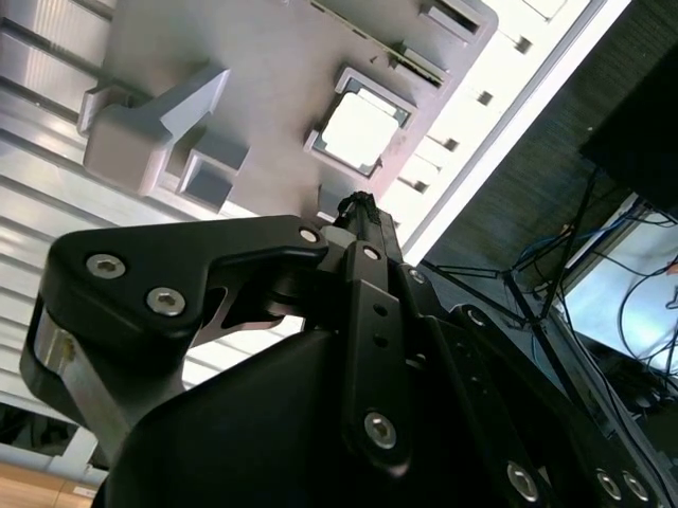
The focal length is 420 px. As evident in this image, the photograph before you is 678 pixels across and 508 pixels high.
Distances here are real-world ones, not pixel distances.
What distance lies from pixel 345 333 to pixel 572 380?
1.01m

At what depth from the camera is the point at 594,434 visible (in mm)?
93

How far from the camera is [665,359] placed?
1.46m

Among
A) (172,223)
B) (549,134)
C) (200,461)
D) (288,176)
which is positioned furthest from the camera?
(549,134)

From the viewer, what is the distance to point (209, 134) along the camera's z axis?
300 millimetres

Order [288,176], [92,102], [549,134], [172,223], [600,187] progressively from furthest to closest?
[600,187] → [549,134] → [288,176] → [92,102] → [172,223]

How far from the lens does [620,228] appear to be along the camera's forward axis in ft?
3.80

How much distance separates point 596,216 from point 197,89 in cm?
134.9

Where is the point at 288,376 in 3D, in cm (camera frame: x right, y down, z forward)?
(-0.9, 2.3, 7.6)

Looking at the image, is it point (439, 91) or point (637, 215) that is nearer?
point (439, 91)

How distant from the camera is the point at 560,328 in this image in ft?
3.67

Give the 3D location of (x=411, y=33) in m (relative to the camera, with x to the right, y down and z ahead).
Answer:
(0.048, -0.141, 0.269)

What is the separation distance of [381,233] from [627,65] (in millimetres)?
1244

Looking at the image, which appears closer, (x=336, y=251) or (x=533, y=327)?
(x=336, y=251)

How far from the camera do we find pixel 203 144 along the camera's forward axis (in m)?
0.28

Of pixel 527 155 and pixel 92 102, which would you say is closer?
pixel 92 102

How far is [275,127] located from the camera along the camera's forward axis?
30.3 centimetres

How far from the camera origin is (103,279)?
0.07 m

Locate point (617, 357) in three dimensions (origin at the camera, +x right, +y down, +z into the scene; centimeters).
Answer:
(105.0, 40.1, 156.0)

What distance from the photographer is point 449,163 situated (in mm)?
324

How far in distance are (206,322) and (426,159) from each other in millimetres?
260

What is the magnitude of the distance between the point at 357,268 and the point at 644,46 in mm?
1297

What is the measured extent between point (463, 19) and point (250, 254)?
224mm
